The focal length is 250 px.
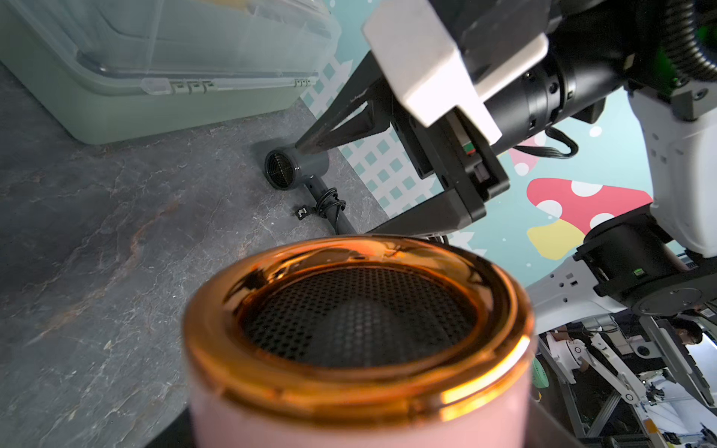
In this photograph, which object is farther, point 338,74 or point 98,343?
point 338,74

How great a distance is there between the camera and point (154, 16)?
8.57 inches

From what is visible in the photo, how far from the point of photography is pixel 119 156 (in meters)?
0.302

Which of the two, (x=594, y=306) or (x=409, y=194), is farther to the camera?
(x=409, y=194)

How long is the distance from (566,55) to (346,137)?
0.139 meters

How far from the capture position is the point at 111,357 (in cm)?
22.5

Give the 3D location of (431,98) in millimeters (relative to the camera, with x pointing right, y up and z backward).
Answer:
(23, 37, -78)

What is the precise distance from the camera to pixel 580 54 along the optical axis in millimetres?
136

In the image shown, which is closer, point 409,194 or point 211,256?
point 211,256

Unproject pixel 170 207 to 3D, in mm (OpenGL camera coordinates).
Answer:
(-236, 20, -318)

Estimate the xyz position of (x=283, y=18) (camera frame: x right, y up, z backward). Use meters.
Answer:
(-0.106, 0.275, -0.352)

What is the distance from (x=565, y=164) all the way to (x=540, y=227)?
15.0 centimetres

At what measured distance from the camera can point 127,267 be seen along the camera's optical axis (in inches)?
10.27

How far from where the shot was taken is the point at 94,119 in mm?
255

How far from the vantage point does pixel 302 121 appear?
639 millimetres

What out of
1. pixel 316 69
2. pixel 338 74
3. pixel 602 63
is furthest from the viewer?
pixel 338 74

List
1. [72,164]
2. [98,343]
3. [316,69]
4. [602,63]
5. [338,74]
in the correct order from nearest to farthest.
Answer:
[602,63] → [98,343] → [72,164] → [316,69] → [338,74]

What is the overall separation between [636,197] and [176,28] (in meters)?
0.835

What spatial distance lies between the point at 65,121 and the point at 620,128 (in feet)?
2.866

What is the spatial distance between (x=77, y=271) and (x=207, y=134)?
251 millimetres

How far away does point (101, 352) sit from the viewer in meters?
0.222

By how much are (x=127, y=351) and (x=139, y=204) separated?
149 mm

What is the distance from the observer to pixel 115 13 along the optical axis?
20.3cm
